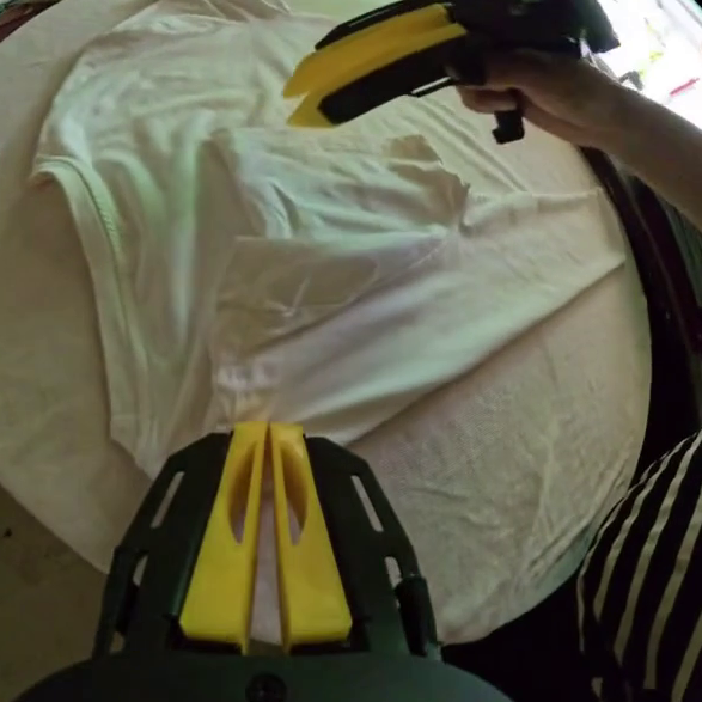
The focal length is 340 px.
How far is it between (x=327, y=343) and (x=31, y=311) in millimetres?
181

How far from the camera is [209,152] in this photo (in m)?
0.213

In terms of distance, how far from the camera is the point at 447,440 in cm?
24.3

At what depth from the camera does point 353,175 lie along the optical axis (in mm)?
266

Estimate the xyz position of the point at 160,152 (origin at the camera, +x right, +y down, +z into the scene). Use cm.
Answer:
(-12.1, -14.9, 19.6)

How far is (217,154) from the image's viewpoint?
214 mm

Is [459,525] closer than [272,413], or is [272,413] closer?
[272,413]

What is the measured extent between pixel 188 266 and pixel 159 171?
0.080 m

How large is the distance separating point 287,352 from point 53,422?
141 millimetres

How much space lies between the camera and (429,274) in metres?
0.271

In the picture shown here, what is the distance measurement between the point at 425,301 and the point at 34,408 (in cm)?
26.9

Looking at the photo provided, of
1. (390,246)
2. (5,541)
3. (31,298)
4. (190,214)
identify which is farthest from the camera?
(5,541)

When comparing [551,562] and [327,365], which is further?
[551,562]

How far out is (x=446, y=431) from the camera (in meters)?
0.244

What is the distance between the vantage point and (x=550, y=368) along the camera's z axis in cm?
32.7

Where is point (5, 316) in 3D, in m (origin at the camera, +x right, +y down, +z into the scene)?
(-0.195, -0.035, 0.129)

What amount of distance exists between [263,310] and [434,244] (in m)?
0.165

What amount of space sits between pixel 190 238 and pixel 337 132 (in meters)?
0.176

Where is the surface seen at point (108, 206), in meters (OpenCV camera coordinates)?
(-0.141, -0.099, 0.167)

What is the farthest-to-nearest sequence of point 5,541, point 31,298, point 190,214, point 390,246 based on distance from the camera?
1. point 5,541
2. point 390,246
3. point 190,214
4. point 31,298

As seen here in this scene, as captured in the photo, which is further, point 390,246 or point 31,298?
point 390,246

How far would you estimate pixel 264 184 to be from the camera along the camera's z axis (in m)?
0.223

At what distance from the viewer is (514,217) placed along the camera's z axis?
369 millimetres
